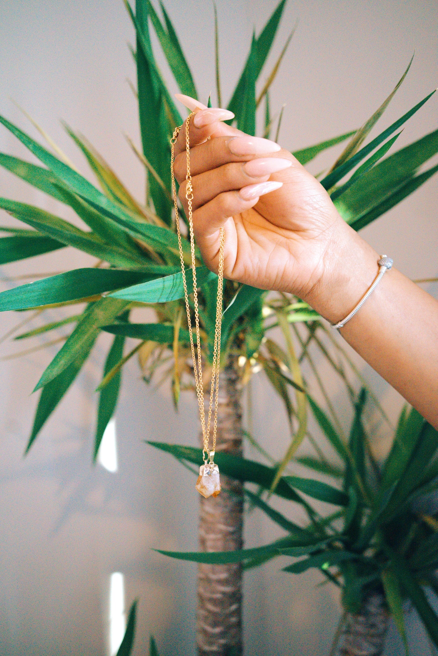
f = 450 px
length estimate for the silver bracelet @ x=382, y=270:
59mm
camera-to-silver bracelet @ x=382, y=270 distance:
303mm
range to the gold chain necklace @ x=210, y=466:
300mm
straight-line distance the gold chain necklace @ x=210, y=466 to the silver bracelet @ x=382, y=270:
174mm
